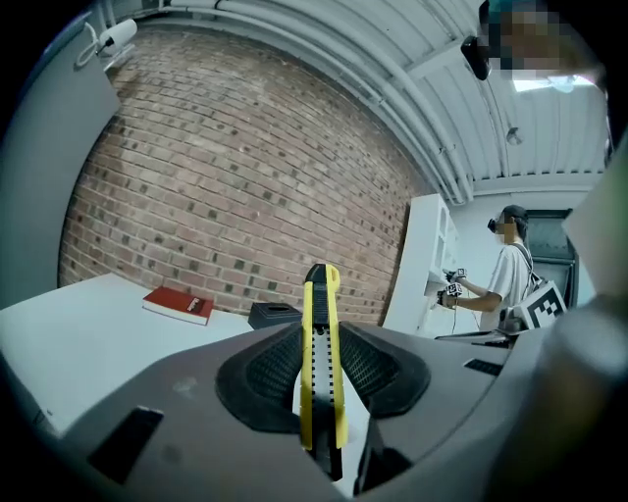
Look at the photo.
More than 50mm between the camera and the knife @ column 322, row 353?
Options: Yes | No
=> Yes
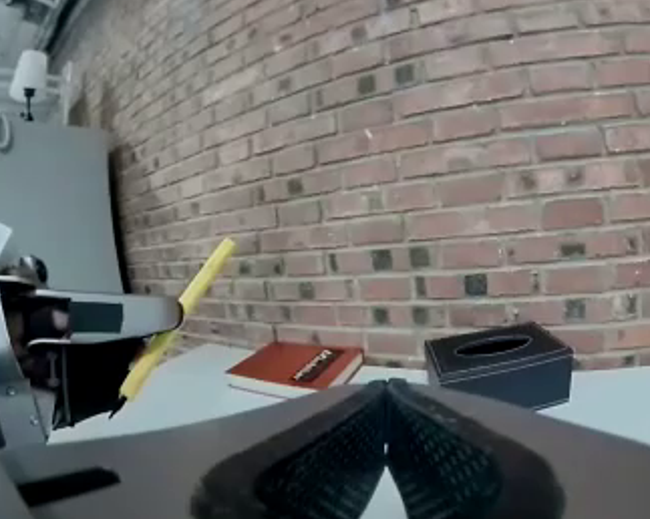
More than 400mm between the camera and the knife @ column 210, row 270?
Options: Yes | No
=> No
